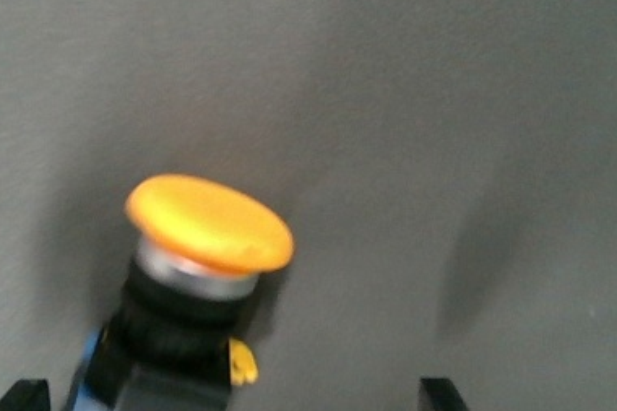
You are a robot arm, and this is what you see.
Input: How long would the yellow button at (197,218) be if I held it up to a ruler? Reply in plain English.
Output: I make the yellow button at (197,218) about 39 millimetres.
Input: Tell me the distance from the camera to the yellow button at (197,218). Reply in plain English.
Output: Maybe 140 millimetres.
